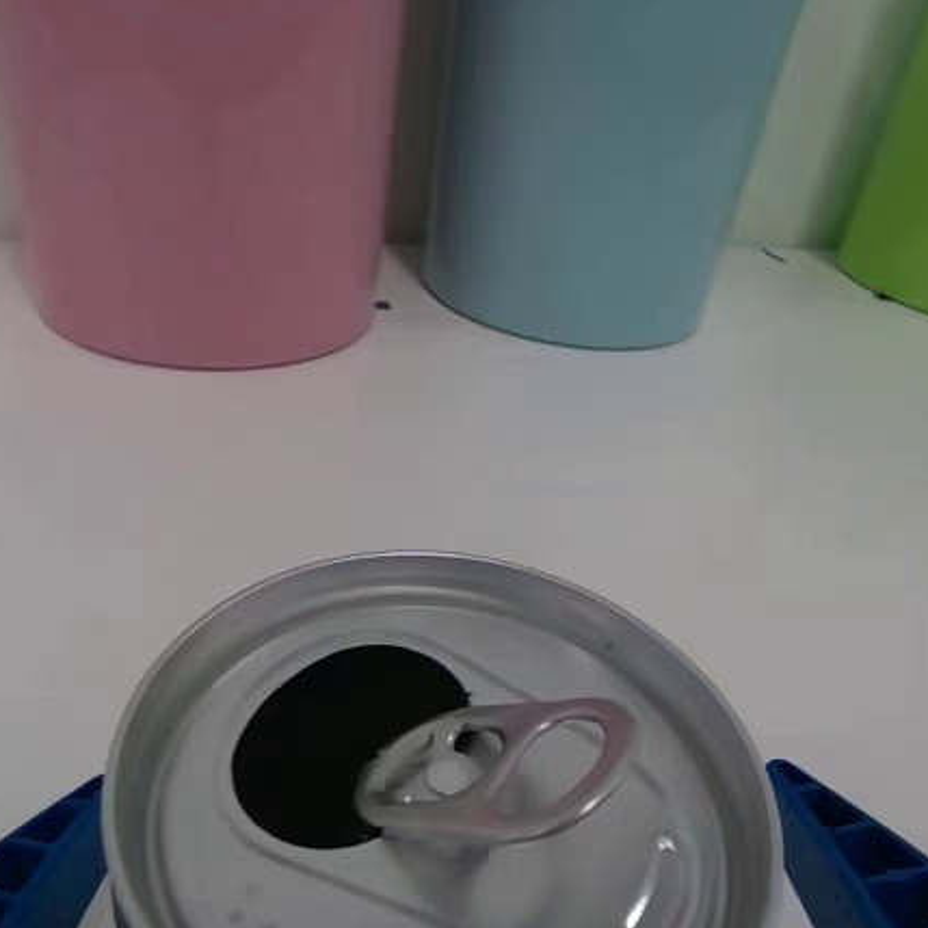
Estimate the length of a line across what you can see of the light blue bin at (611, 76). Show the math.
Physical span ≈ 14.0 cm
Edges: (448, 72), (764, 107)
Span in pixels = √((764 − 448)² + (107 − 72)²) = 318 px
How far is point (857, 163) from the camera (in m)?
0.57
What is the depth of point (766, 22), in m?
0.34
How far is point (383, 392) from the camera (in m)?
0.34
